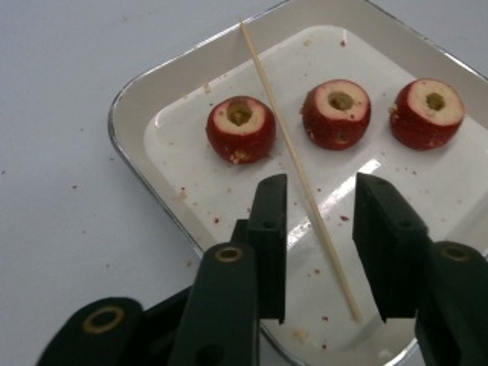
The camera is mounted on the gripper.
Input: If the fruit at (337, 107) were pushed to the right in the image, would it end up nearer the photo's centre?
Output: No.
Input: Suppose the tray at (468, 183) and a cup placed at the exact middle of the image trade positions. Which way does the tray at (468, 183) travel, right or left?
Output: Left.
